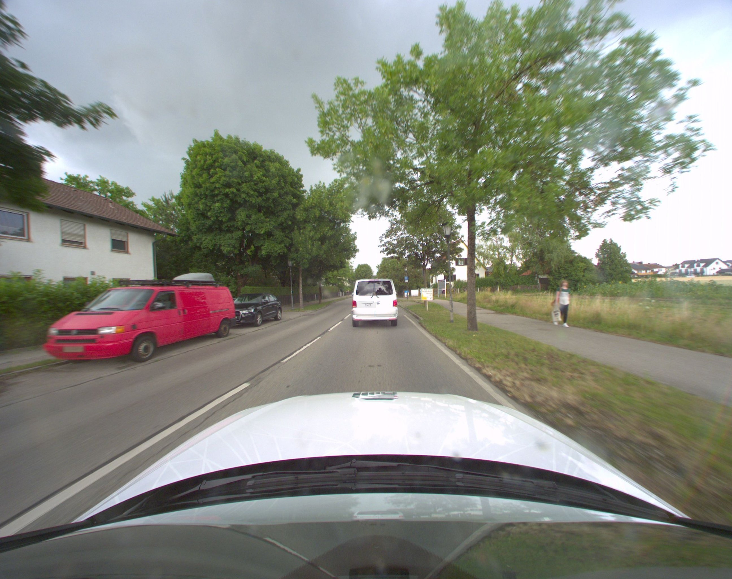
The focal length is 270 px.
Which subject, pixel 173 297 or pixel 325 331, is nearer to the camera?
pixel 173 297

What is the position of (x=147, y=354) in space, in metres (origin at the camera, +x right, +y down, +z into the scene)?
(-5.56, 1.64, 6.80)

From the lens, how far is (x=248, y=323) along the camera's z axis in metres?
12.5

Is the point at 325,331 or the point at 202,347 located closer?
the point at 202,347

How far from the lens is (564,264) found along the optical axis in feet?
122

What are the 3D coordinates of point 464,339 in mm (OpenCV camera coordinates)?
(2541, 1397, 7493)

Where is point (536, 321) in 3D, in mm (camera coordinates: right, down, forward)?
(7209, 1428, 11911)

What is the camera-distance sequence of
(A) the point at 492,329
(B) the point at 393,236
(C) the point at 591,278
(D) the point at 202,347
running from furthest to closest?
(C) the point at 591,278 → (B) the point at 393,236 → (A) the point at 492,329 → (D) the point at 202,347

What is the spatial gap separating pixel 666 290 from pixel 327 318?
28.8 meters

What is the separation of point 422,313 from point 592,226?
877cm

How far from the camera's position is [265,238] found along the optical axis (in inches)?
801

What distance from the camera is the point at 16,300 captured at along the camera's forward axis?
8137mm

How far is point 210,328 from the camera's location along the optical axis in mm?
9294

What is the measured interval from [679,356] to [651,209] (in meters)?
3.29

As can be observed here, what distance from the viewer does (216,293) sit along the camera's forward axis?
9.78 m

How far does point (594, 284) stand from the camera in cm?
3604

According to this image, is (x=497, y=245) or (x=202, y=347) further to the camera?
(x=497, y=245)

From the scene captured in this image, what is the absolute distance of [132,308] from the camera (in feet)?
22.2

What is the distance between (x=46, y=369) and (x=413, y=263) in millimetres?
16804

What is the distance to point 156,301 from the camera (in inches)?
288

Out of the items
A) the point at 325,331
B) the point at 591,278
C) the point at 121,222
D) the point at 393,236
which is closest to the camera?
the point at 325,331

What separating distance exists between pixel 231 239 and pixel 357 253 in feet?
31.9

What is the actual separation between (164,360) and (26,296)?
5.56m
